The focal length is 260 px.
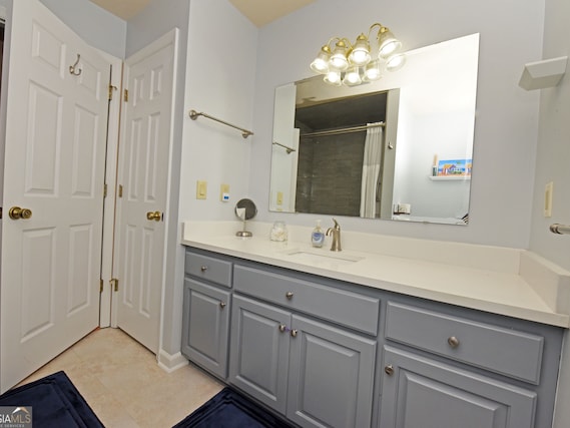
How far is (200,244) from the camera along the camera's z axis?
5.09 ft

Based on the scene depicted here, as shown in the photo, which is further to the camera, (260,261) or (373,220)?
(373,220)

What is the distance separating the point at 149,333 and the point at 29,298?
70cm

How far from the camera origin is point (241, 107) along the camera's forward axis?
2.02 m

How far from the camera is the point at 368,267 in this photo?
114 cm

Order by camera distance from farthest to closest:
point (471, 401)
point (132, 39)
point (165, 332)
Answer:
point (132, 39) > point (165, 332) > point (471, 401)

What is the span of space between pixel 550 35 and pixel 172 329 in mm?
2376

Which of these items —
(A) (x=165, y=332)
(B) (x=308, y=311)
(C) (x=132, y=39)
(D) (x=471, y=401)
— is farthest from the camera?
(C) (x=132, y=39)

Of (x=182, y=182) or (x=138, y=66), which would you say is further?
(x=138, y=66)

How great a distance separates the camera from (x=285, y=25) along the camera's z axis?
1.95 metres

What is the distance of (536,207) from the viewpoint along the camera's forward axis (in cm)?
108

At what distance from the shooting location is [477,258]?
123cm

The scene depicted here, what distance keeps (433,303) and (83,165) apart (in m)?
2.21

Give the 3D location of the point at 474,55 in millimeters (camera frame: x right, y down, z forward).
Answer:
(928, -774, 1267)

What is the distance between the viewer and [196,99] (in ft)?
5.53

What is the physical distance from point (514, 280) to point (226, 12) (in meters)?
2.27

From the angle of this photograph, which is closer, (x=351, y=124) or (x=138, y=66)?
(x=351, y=124)

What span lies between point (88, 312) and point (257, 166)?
1667 millimetres

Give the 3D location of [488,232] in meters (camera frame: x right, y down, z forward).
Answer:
(0.97, 0.09, 1.23)

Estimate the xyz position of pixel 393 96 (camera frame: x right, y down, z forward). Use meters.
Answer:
(0.63, -0.68, 1.50)

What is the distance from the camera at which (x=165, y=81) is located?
1727 mm

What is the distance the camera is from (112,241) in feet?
6.86

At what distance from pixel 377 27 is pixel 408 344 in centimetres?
171
